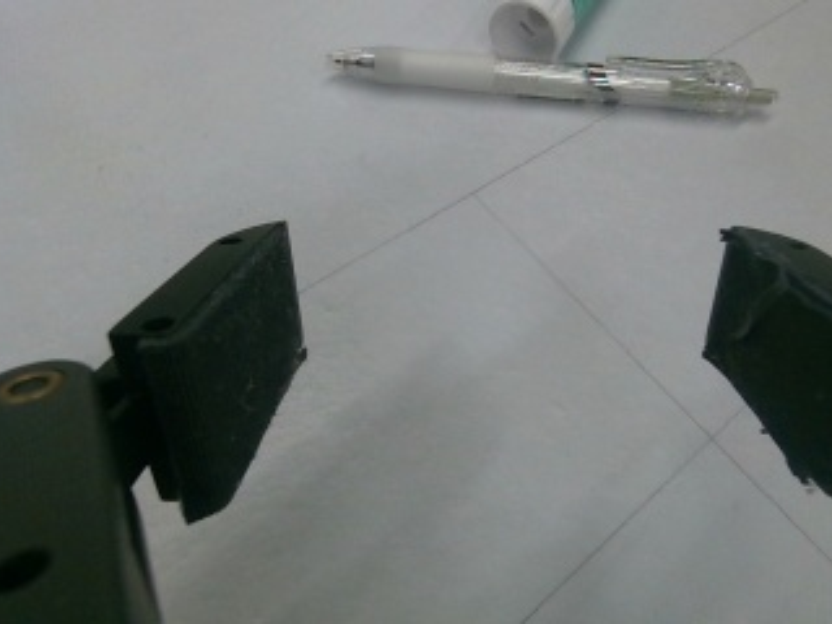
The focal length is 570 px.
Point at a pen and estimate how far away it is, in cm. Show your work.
Location: (692, 84)
Edge pixels: (341, 72), (769, 89)
Apparent span = sqrt((769 - 341)^2 + (89 - 72)^2) = 428 px
Actual span: about 14.5 cm
Depth = focal length * actual span / apparent span = 570 * 14.5 / 428 = 19.3 cm
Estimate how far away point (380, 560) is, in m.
0.118
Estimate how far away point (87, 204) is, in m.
0.156
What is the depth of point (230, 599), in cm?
11.3
